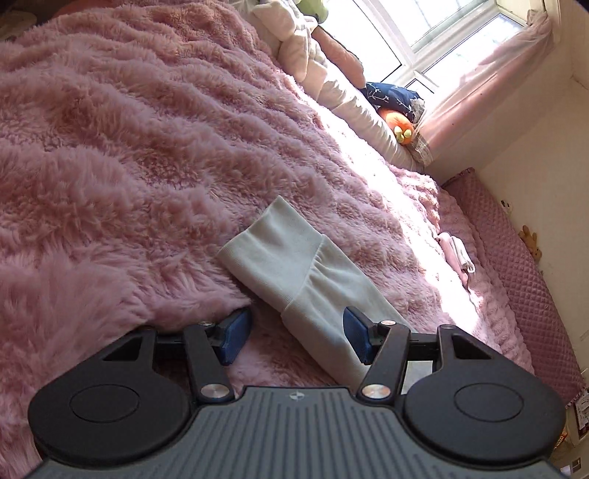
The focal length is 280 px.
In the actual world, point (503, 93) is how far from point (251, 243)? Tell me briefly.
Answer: Close to 177.7cm.
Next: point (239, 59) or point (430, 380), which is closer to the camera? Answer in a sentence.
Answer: The closer one is point (430, 380).
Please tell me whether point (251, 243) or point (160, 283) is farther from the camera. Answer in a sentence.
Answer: Point (251, 243) is further.
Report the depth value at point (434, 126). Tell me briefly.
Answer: 127.4cm from the camera.
